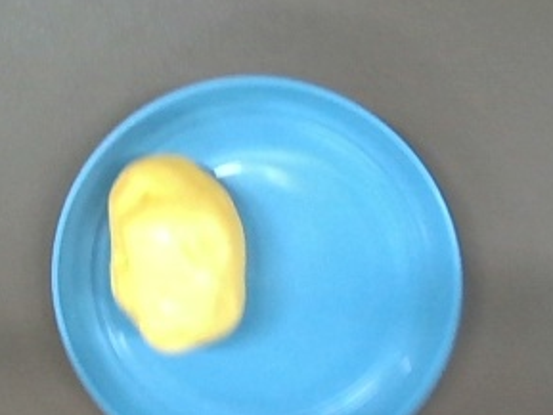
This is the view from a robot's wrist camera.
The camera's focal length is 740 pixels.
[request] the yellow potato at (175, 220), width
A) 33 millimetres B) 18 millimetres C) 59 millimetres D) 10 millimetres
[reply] C
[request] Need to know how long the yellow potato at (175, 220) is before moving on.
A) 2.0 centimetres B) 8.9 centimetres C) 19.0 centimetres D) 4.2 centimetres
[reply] B
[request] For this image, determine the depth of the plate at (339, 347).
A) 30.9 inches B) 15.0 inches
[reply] B
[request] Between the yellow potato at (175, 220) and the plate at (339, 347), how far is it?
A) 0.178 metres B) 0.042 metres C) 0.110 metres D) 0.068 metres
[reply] C
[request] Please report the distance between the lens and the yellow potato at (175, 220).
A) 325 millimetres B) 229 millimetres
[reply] A
